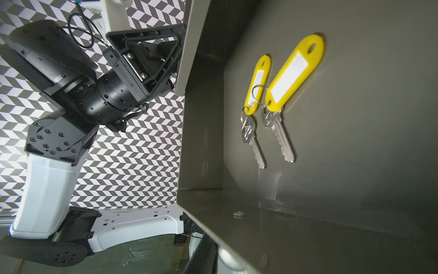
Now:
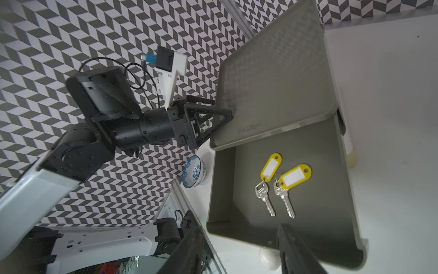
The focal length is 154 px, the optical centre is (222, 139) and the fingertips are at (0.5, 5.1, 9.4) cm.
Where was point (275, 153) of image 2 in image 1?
[261, 57]
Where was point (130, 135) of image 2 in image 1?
[95, 104]
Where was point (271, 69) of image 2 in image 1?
out of view
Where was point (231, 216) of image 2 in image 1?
[223, 182]
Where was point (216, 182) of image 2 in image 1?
[185, 136]
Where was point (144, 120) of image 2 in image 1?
[101, 82]
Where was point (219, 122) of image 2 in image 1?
[173, 49]
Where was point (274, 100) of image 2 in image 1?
out of view
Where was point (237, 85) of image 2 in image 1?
out of view
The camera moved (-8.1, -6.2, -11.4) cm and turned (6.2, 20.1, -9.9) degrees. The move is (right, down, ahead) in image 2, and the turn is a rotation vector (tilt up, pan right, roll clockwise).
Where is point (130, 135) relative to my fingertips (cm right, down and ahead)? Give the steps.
Same point in image 1: (95, 104)
Lens distortion: small
Corrected for the turn = (95, 104) rotated by (-6.2, -20.1, 9.9) degrees = (-19, 72)
Disparity in x = -19 - 130 = -149 px
Pixels from centre = -19 - 222 = -241 px
Depth = (focal length * move right - pixels from centre * move ahead) / disparity = (154 * (-8.1) - (-241) * (-11.4)) / (-149) = (-1247.4 - 2747.4) / (-149) = -3994.8 / (-149) = 26.8 cm
Right of the camera = (x - centre x) * depth / focal length = (130 - 222) * 26.8 / 154 = -16.0 cm
Down from the camera = (y - centre y) * depth / focal length = (135 - 139) * 26.8 / 154 = -0.7 cm
From the fingertips = (right, down, depth) - fingertips = (-16.0, -0.7, 26.8) - (0.5, 5.1, 9.4) = (-16.5, -5.8, 17.4) cm
Between the fingers? no
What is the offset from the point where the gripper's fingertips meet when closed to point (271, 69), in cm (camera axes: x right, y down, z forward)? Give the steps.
Same point in image 1: out of view, so can't triangulate
Estimated depth ~ 23.2 cm
Right of the camera ~ 7.4 cm
Down from the camera ~ -9.9 cm
From the fingertips = (right, down, depth) - fingertips = (7.4, -9.9, 23.2) - (0.5, 5.1, 9.4) = (6.9, -15.0, 13.8) cm
Between the fingers? no
